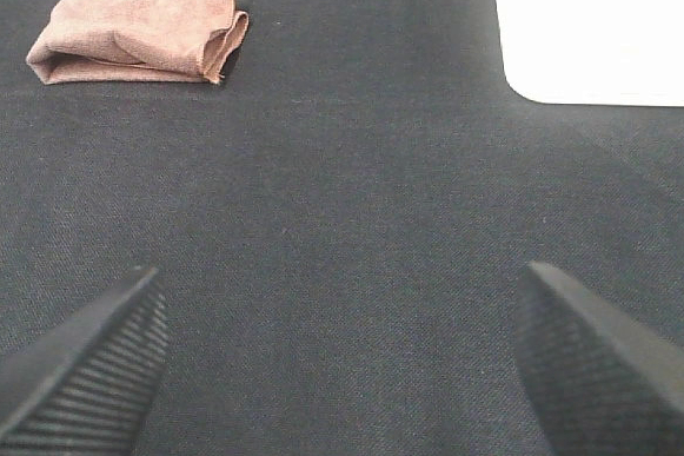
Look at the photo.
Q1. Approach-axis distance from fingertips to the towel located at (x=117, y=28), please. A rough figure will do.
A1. 39 centimeters

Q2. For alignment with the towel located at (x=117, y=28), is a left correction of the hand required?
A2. yep

